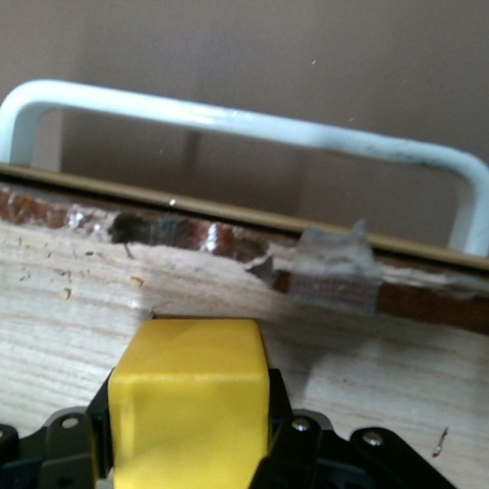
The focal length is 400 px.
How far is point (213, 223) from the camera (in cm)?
10.4
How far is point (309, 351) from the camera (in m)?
0.166
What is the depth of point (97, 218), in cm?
9.8
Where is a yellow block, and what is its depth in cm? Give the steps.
Location: (188, 382)
Edges: (109, 403), (268, 403)
Apparent size = 268 - 109 = 159 px
Actual size ≈ 5.3 cm
Depth = focal length · actual size / apparent size = 400 · 5.3 / 159 = 13.3 cm
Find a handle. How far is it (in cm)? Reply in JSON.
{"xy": [35, 97], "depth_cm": 13.1}
